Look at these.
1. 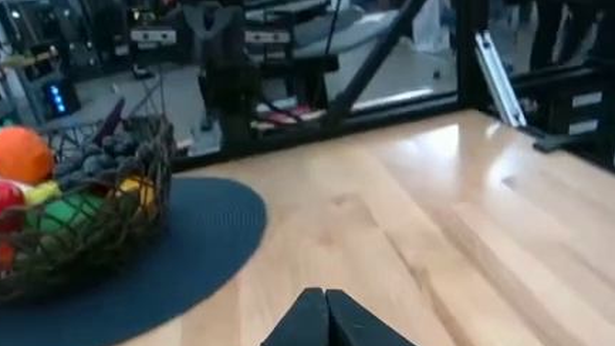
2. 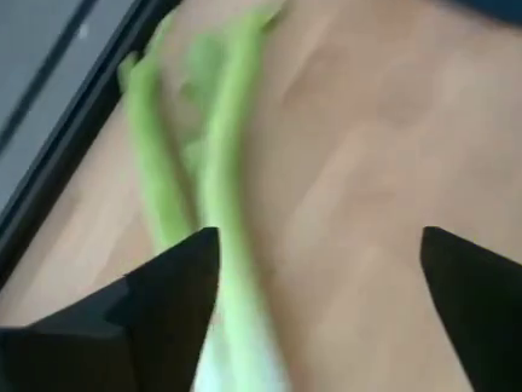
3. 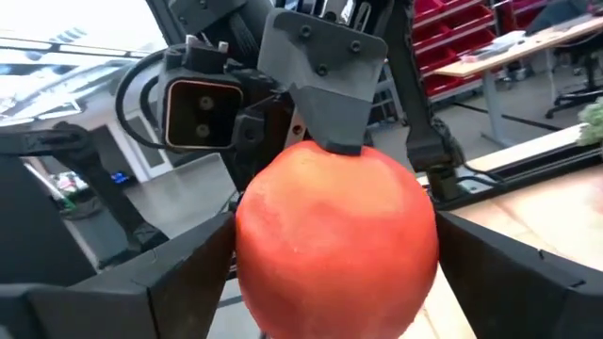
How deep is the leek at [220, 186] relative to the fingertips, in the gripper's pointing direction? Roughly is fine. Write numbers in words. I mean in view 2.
One hundred four millimetres.
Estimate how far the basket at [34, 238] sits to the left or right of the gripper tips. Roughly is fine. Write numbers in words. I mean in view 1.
Left two hundred three millimetres.
